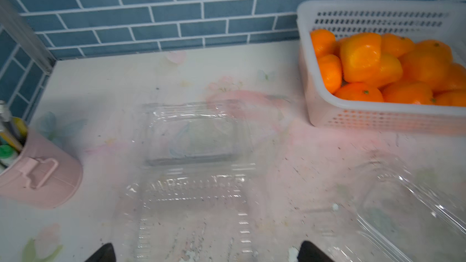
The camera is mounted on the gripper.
Question: How far to go forward till I'm level with the orange at (361, 46) (cm)?
Answer: 27.0 cm

Question: Which way is the orange at (361, 46) from the gripper, left or right?
Answer: Right

Question: How far does the container at (41, 179) sit from the gripper fingertips (cm)?
Answer: 28.7 cm

